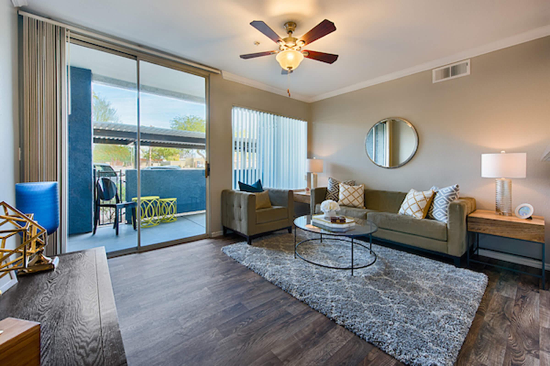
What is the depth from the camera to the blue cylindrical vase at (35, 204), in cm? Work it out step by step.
Edge pixels: (47, 181), (48, 235)
True span across the view ≈ 35.5 cm
Apparent span = √((48 - 47)² + (235 - 181)²) = 54 px
Focal length ≈ 230 px
Depth = focal length · true span / apparent span = 230 · 35.5 / 54 = 151.2 cm
